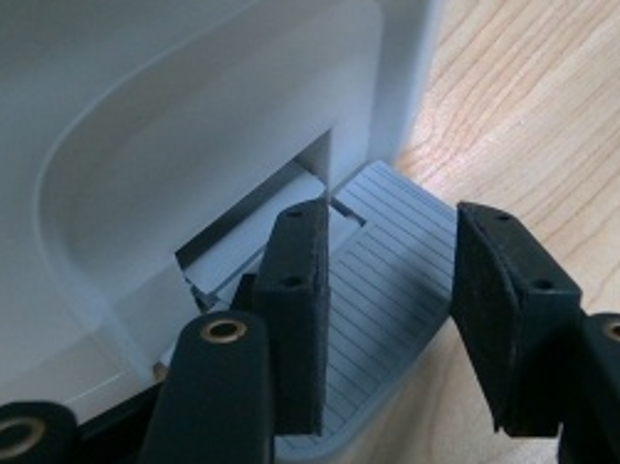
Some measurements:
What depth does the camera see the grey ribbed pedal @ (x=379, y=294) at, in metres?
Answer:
Estimated at 0.100 metres.
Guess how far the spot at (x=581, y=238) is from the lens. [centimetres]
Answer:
It's about 13.2 centimetres away.
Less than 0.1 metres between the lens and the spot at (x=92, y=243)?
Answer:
Yes
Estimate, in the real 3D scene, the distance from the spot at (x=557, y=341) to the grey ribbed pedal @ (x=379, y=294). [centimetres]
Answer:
The distance is about 3.6 centimetres.
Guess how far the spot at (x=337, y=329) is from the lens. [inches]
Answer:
Somewhere near 3.8 inches.
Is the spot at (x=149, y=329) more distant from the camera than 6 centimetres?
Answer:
Yes
